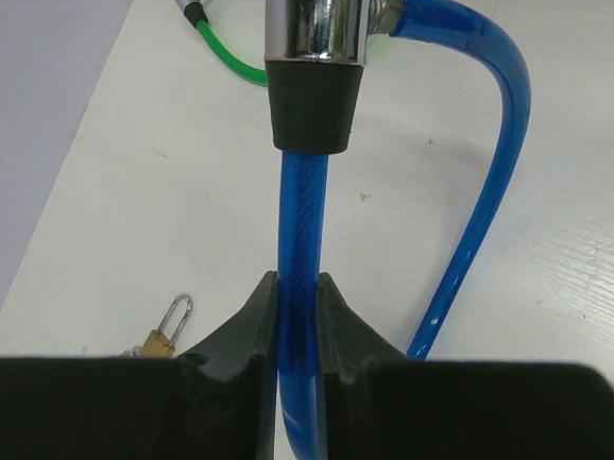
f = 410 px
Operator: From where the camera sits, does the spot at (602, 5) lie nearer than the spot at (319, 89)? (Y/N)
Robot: N
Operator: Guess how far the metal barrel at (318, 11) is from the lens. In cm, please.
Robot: 8.5
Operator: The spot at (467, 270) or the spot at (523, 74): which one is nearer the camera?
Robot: spot at (523, 74)
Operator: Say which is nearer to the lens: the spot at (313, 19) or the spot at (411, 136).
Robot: spot at (313, 19)
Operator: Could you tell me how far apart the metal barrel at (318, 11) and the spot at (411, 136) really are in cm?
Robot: 22.3
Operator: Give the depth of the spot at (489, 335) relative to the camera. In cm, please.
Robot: 24.7
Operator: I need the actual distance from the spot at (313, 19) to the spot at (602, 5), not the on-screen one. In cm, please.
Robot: 25.4
